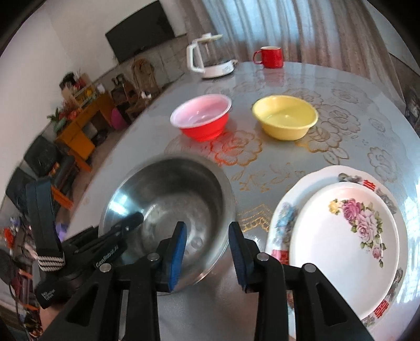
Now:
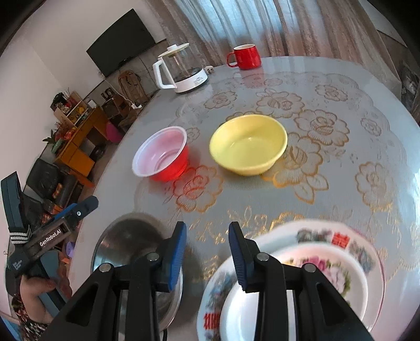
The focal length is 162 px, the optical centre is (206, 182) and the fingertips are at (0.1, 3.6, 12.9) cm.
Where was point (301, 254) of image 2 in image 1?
[343, 196]
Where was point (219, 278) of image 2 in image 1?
[283, 209]
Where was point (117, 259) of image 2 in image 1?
[138, 204]
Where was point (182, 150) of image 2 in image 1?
[226, 112]
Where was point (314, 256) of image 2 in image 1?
[351, 199]
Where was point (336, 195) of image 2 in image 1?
[355, 164]
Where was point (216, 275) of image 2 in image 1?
[280, 206]
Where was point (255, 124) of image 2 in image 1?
[288, 103]
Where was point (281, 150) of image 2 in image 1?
[314, 121]
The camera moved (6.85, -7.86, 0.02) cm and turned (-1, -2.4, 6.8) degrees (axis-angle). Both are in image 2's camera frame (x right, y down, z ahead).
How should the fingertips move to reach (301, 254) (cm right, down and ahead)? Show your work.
Match in image 1: (343, 196)
Lens distortion: too large to triangulate
Depth by eye ≈ 12.7 cm
Right of the camera ≈ 9.4 cm
Down from the camera ≈ 7.1 cm
Offset = (right, down, depth) − fingertips = (9.4, 7.1, 12.7) − (0.1, 3.6, 12.9) = (9.3, 3.5, -0.2) cm
Between the fingers? no
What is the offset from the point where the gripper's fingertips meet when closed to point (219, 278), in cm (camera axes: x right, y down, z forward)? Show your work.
Match in image 1: (283, 209)
Lens distortion: too large to triangulate
Depth by eye ≈ 13.6 cm
Right of the camera ≈ 1.3 cm
Down from the camera ≈ 9.2 cm
Offset = (right, down, depth) − fingertips = (1.3, 9.2, 13.6) − (0.1, 3.6, 12.9) = (1.2, 5.6, 0.7) cm
Between the fingers? no
